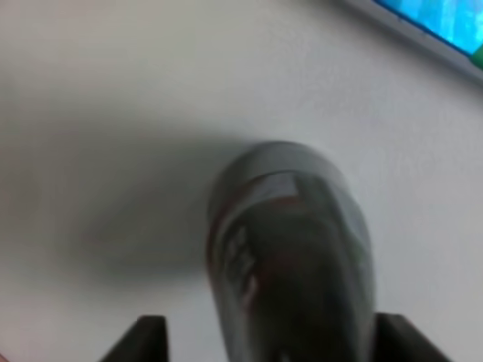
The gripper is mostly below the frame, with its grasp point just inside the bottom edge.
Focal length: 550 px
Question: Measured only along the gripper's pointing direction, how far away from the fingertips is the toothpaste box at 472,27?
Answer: 3 cm

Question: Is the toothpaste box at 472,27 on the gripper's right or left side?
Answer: Right

